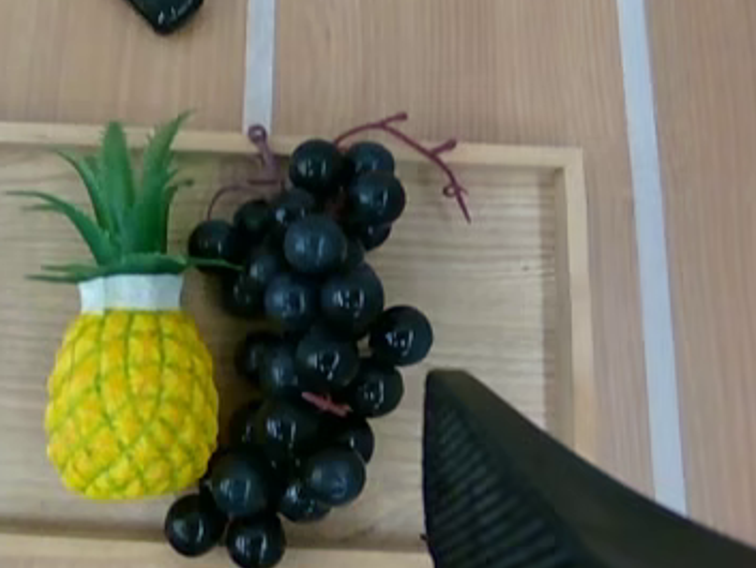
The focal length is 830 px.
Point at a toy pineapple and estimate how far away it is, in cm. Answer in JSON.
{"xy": [131, 421], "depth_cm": 26.3}
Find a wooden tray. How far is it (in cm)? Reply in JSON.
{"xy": [502, 281], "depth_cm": 33.1}
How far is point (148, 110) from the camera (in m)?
0.36
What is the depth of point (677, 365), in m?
0.33
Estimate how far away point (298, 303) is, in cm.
27.7
